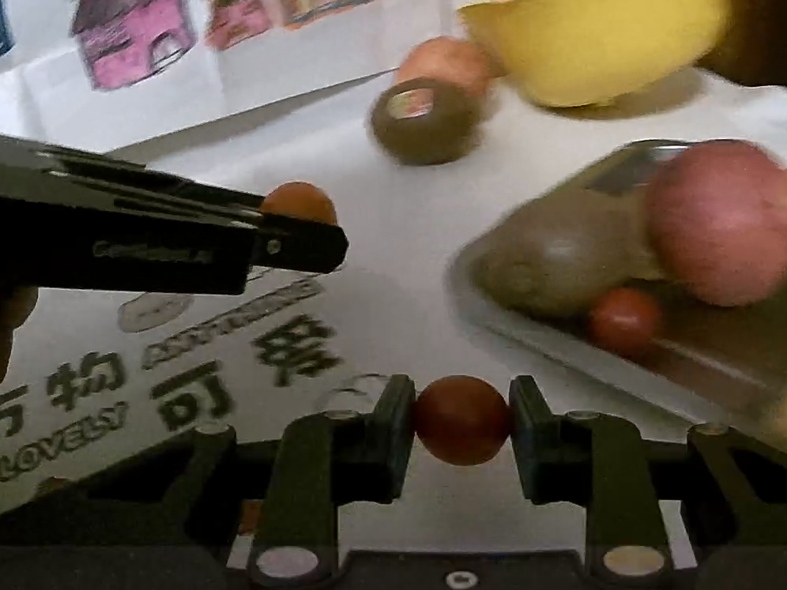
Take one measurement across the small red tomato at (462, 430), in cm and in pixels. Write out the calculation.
Actual size ≈ 1.9 cm
Opposite edges: (462, 375), (462, 466)
Size in the image = 466 − 375 = 91 px
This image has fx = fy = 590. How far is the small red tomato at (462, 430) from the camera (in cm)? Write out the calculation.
Distance = focal length × actual size ÷ size in the image = 590 × 1.9 ÷ 91 = 12.3 cm
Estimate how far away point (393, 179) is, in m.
0.357
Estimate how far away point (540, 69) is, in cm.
38.4
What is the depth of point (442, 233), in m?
0.302
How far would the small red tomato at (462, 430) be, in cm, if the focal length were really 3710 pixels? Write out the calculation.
Distance = focal length × actual size ÷ size in the image = 3710 × 1.9 ÷ 91 = 77.5 cm
